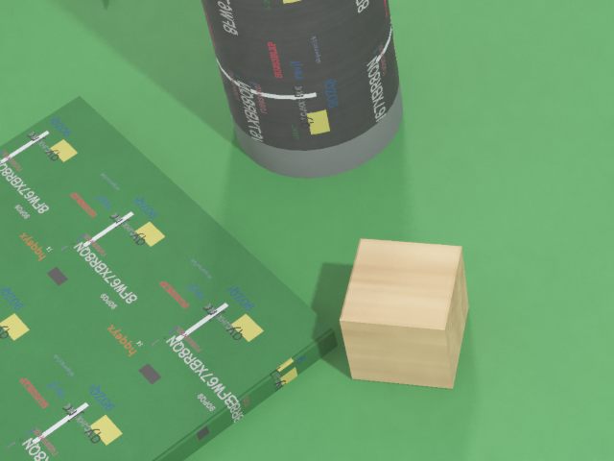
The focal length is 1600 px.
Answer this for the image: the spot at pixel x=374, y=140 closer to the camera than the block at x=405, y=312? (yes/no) No
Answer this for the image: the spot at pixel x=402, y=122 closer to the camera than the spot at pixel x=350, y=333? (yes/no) No
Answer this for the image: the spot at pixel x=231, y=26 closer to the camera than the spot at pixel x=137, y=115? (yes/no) Yes
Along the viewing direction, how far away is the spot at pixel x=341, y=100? 55.3 cm
